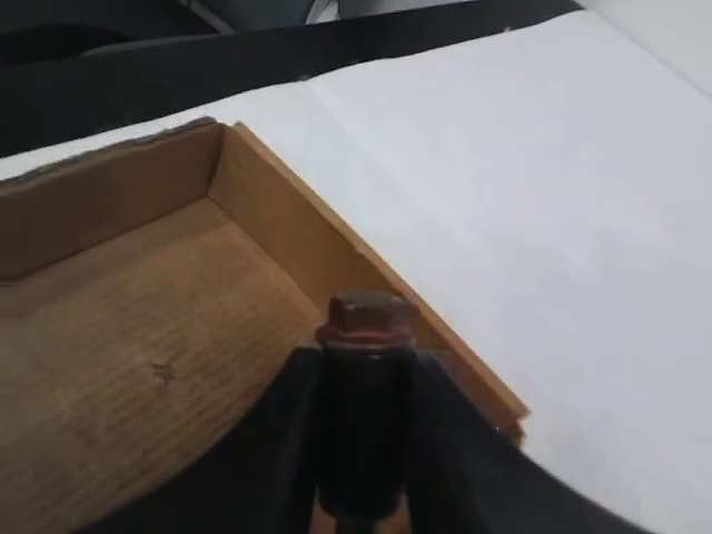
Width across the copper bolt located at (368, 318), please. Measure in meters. 0.019 m.
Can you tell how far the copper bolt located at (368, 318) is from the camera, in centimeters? 10.7 cm.
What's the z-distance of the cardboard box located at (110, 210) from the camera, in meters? 0.200 m.
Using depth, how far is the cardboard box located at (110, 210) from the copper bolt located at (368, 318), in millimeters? 133 mm.
